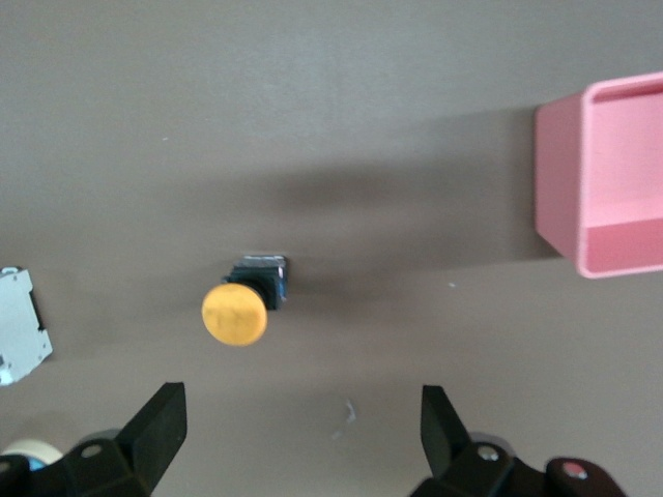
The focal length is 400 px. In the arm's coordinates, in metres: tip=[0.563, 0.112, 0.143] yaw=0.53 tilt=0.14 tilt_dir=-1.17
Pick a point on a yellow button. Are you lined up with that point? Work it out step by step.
Yellow button: at (233, 310)
Going straight down, the gripper lands at: (321, 278)
Offset right in the image ≈ -0.048 m
Offset up in the image ≈ 0.007 m, after correcting for the viewing angle (in raw pixels, the point is below the landing spot)
Image right, in the arm's axes = (cos(yaw), sin(yaw)) = (cos(0.53), sin(0.53)) = (0.863, 0.506)
Image up, in the arm's axes = (-sin(yaw), cos(yaw)) = (-0.506, 0.863)
Move = offset right × image right + offset up × image up = -0.048 × (0.863, 0.506) + 0.007 × (-0.506, 0.863) = (-0.045, -0.018) m
Goal = tip + move = (0.563, 0.112) + (-0.045, -0.018) = (0.518, 0.094) m
Length of the move = √((-0.045)² + (-0.018)²) = 0.048 m
Lined up (within 0.02 m)? 0.048 ≥ 0.02, so no
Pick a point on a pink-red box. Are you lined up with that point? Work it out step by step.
Pink-red box: at (599, 135)
Going straight down, the gripper lands at: (321, 278)
Offset right in the image ≈ 0.196 m
Offset up in the image ≈ 0.105 m
Image right, in the arm's axes = (cos(yaw), sin(yaw)) = (cos(0.53), sin(0.53)) = (0.863, 0.506)
Image up, in the arm's axes = (-sin(yaw), cos(yaw)) = (-0.506, 0.863)
Move = offset right × image right + offset up × image up = 0.196 × (0.863, 0.506) + 0.105 × (-0.506, 0.863) = (0.116, 0.190) m
Goal = tip + move = (0.563, 0.112) + (0.116, 0.190) = (0.679, 0.302) m
Length of the move = √(0.116² + 0.190²) = 0.223 m
Lined up (within 0.02 m)? 0.223 ≥ 0.02, so no
